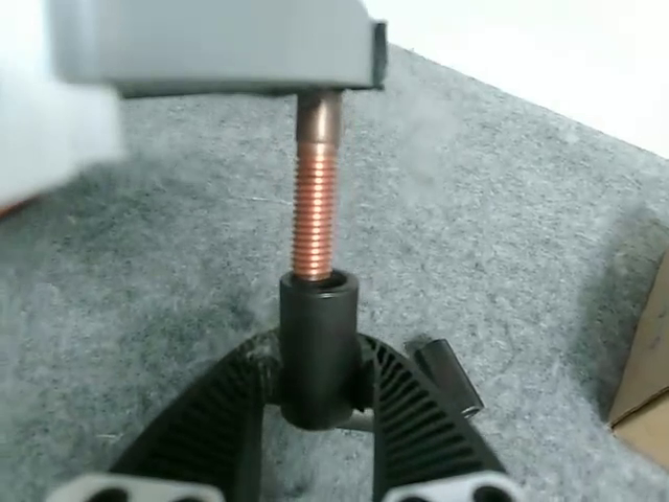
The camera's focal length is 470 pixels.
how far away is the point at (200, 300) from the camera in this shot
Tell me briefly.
It's roughly 22.7 centimeters from the lens.
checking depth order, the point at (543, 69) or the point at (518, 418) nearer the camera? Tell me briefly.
The point at (518, 418) is in front.
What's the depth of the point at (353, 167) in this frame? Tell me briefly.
Approximately 31.1 centimeters.
